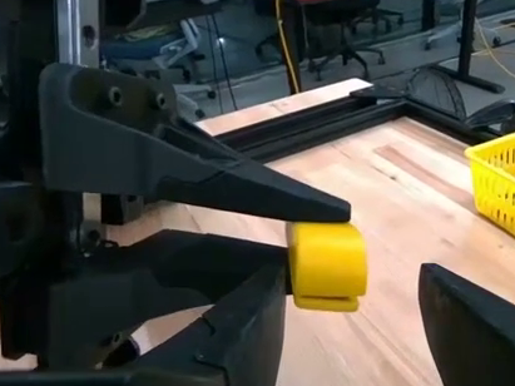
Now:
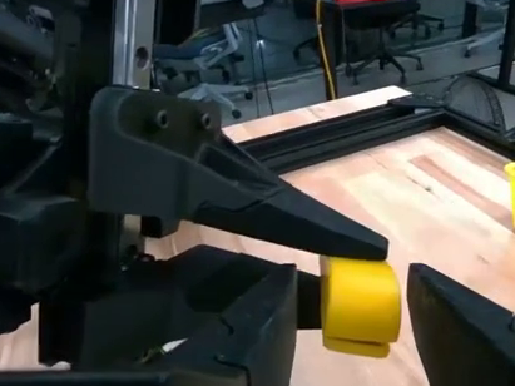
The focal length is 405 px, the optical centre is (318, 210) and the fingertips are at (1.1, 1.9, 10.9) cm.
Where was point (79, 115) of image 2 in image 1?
[26, 100]
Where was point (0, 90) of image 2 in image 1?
out of view
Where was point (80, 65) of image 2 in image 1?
[23, 45]
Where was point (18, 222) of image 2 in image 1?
out of view
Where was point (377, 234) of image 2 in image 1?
[339, 199]
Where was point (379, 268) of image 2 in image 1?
[343, 229]
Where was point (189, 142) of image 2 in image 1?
[146, 120]
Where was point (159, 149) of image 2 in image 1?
[115, 125]
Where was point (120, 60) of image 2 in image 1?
[66, 41]
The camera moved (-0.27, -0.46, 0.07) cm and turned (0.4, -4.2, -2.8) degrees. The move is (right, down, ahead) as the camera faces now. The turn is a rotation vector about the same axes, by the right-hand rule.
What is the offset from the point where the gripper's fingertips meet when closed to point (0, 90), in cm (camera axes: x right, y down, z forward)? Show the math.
Match in image 1: out of view, so can't triangulate
Depth ≈ 17.6 cm
Right of the camera ≈ -14.0 cm
Down from the camera ≈ -5.3 cm
From the fingertips = (right, down, depth) − fingertips = (-14.0, -5.3, 17.6) − (1.1, 1.9, 10.9) = (-15.1, -7.2, 6.7) cm
Would the fingertips close on that exact spot? no
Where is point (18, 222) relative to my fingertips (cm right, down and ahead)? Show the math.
Match in image 1: out of view, so can't triangulate
Depth ≈ 9.2 cm
Right of the camera = (x − centre x) × depth ÷ focal length = (18 − 318) × 9.2 ÷ 405 = -6.8 cm
Down from the camera = (y − centre y) × depth ÷ focal length = (222 − 210) × 9.2 ÷ 405 = 0.3 cm
From the fingertips = (right, down, depth) − fingertips = (-6.8, 0.3, 9.2) − (1.1, 1.9, 10.9) = (-7.9, -1.6, -1.7) cm
Would the fingertips close on that exact spot? no
